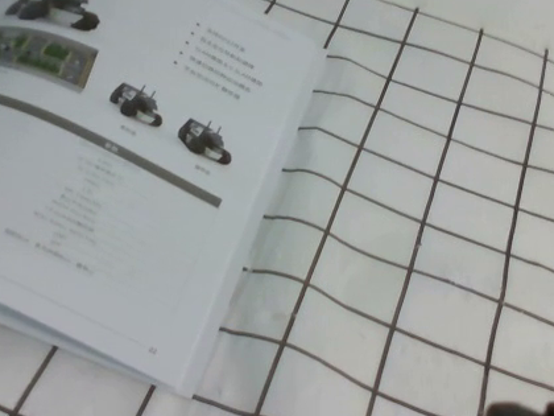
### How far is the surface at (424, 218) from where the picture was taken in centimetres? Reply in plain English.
Depth: 44.4 cm.

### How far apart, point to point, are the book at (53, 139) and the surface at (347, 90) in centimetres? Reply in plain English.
Just about 18.7 cm.

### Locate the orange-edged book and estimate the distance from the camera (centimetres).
There isn't an orange-edged book in this view.

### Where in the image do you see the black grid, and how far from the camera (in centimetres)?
(434, 312), 40.3 cm

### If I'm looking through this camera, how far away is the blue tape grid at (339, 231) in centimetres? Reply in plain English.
The camera can't see the blue tape grid from here.

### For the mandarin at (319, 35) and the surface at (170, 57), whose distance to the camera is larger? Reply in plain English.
I can't answer that: there isn't a mandarin in the photo.

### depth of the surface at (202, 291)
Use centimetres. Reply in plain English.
Maybe 38.2 cm.

